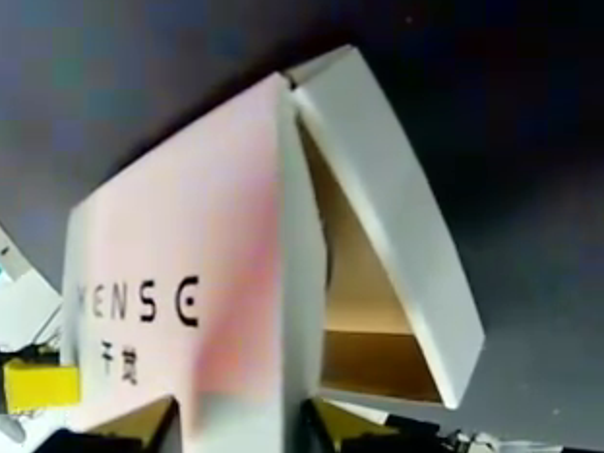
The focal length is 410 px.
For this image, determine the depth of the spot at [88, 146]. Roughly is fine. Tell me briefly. About 243mm.
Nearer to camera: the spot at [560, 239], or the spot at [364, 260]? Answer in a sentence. It looks like the spot at [560, 239] is nearer.
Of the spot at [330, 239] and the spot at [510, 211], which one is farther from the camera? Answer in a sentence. My answer is the spot at [330, 239].
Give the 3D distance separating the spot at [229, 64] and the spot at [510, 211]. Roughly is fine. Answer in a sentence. My estimate is 118mm.
